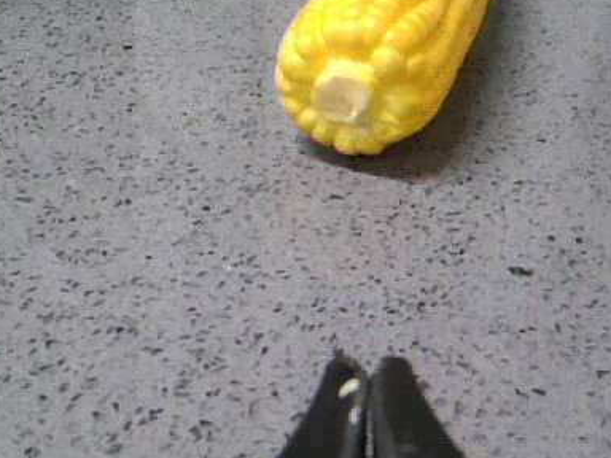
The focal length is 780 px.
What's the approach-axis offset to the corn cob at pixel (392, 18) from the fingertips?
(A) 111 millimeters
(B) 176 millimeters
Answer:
(A) 111 millimeters
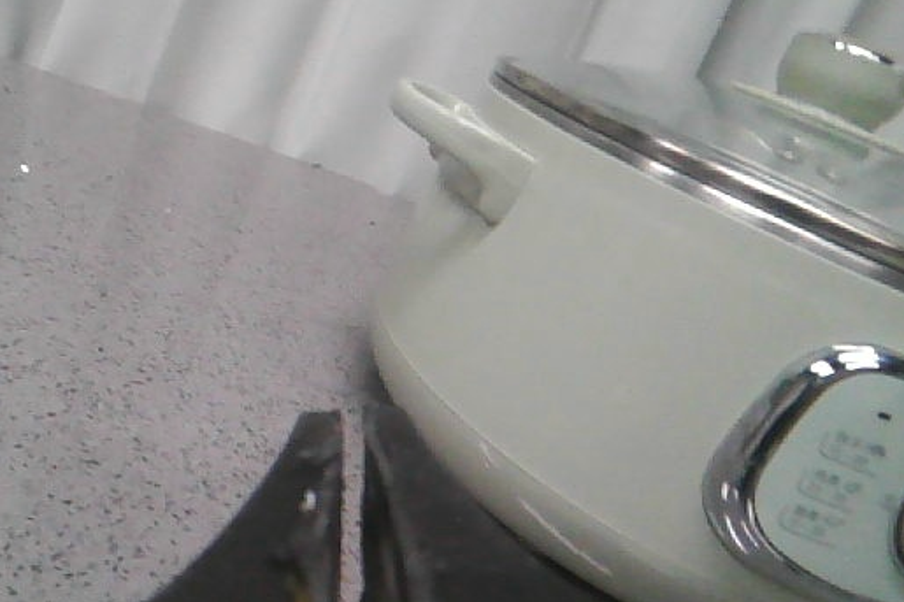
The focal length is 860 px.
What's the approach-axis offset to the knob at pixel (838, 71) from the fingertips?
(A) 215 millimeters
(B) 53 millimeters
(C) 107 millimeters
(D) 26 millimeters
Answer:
(A) 215 millimeters
